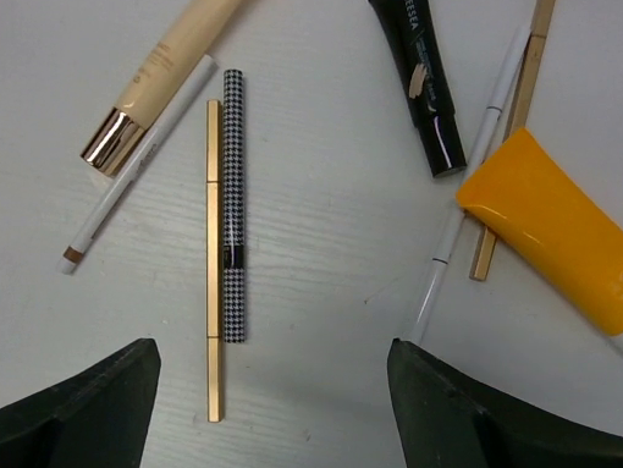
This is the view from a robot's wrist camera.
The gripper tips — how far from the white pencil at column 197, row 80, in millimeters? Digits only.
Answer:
146
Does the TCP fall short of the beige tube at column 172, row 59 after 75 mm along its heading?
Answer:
yes
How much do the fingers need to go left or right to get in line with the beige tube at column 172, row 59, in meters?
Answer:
left by 0.046
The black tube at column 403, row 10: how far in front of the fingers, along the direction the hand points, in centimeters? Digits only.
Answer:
14.7
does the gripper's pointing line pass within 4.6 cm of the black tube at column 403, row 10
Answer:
no
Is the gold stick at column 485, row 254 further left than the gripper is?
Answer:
no
